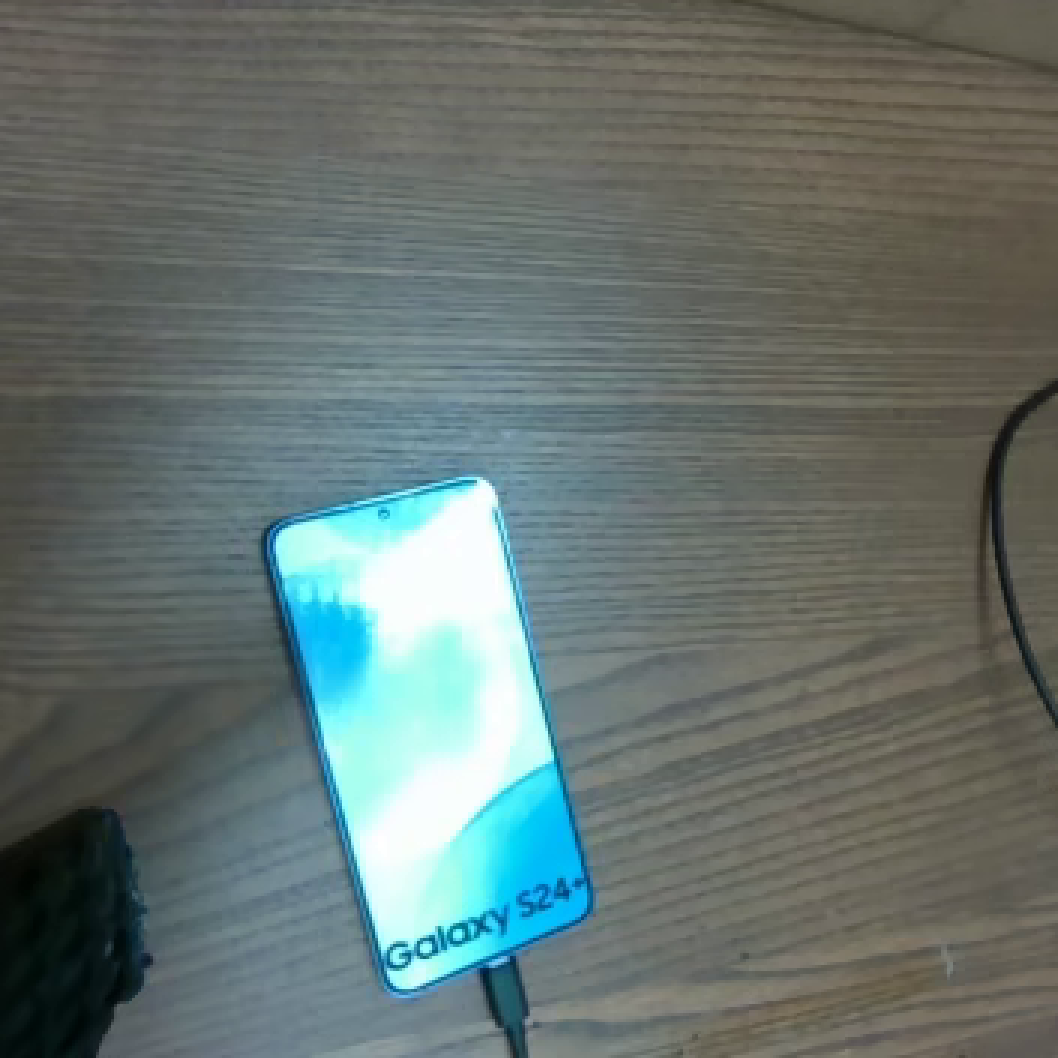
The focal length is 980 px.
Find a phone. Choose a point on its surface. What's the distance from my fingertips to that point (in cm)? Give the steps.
Where the fingertips would meet: at (598, 864), depth ≈ 9.5 cm
Phone: at (403, 606), depth ≈ 31.5 cm
Ahead = object depth - fingertip depth = 31.5 - 9.5 = 22.0 cm
Right of the fingertips ≈ -6.5 cm
Down from the fingertips ≈ -0.6 cm
Total distance = sqrt(ahead^2 + right^2 + down^2) = sqrt(22.0^2 + (-6.5)^2 + (-0.6)^2) = 22.9 cm
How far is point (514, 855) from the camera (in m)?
0.324
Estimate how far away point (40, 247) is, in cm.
28.8
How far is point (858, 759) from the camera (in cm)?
38.9
